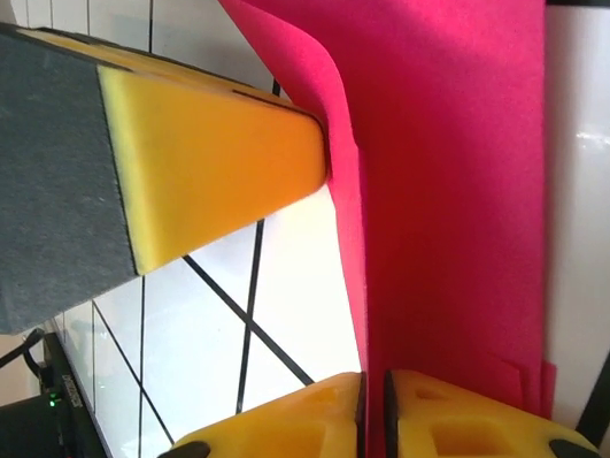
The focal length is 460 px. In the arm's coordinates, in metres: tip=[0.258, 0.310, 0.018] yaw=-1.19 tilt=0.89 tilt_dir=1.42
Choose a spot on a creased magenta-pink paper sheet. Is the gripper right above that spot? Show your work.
Creased magenta-pink paper sheet: pixel (409, 44)
Spot straight below the gripper: (377, 394)
Error right in the picture ≈ 0.010 m
Error up in the picture ≈ 0.068 m
Picture right, in the arm's axes = (cos(yaw), sin(yaw)) = (cos(-1.19), sin(-1.19)) = (0.372, -0.928)
Picture up, in the arm's axes = (-sin(yaw), cos(yaw)) = (0.928, 0.372)
Move = error right × picture right + error up × picture up = 0.010 × (0.372, -0.928) + 0.068 × (0.928, 0.372) = (0.067, 0.016) m
Target = tip + move = (0.258, 0.310) + (0.067, 0.016) = (0.325, 0.326) m
Distance to move = √(0.067² + 0.016²) = 0.069 m
Lined up (within 0.02 m)? 0.069 ≥ 0.02, so no
